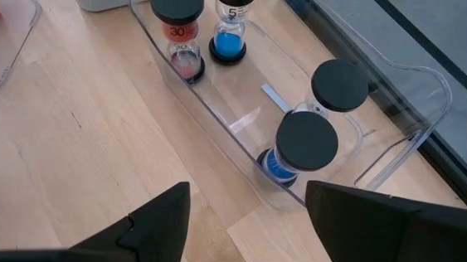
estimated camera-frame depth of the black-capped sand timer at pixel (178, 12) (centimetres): 23
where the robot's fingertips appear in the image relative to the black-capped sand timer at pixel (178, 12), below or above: below
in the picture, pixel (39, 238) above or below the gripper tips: below
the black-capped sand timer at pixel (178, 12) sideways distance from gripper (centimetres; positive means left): 5
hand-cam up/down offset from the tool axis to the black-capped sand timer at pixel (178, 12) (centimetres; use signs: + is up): 8
